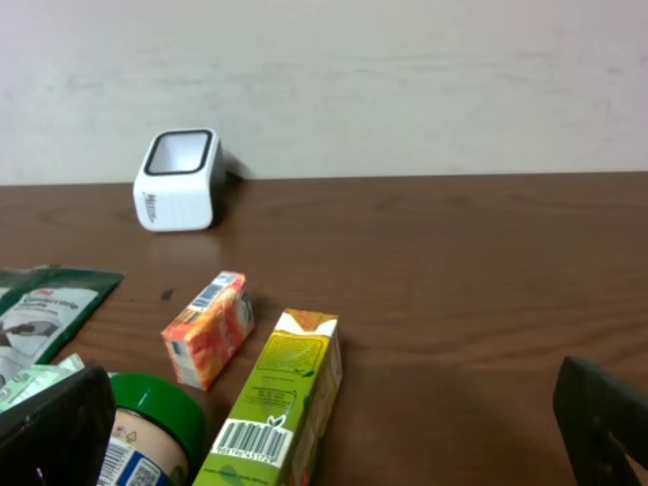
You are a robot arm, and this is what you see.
Could you estimate how far pixel (x=49, y=431) is from the camera (centimeters)? Format: JSON
Answer:
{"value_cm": 7.5}
How far is pixel (x=91, y=72) from pixel (x=331, y=81) (centimeters)? Format: JSON
Answer:
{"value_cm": 31.7}
Between pixel (x=110, y=362) and pixel (x=91, y=72), how much farther out is the latter (centimeters)? Format: JSON
Answer:
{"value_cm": 23.5}
Compute the depth of pixel (x=438, y=292) in camera coordinates. Answer in centimeters. Format: JSON
Answer:
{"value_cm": 38.4}
What's the range from the camera to pixel (x=614, y=339) (centimeters)? Format: JSON
Answer:
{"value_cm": 32.1}
Of pixel (x=331, y=81) and pixel (x=218, y=321), is the latter farther from the camera? Format: JSON
Answer:
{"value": false}
Estimate the true distance between pixel (x=49, y=431) and pixel (x=110, y=362). Answer in centimeters. Format: JSON
Answer:
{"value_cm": 29.4}
So how far is pixel (x=614, y=339) from pixel (x=438, y=292) (centimeters)? Format: JSON
Answer:
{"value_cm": 13.5}
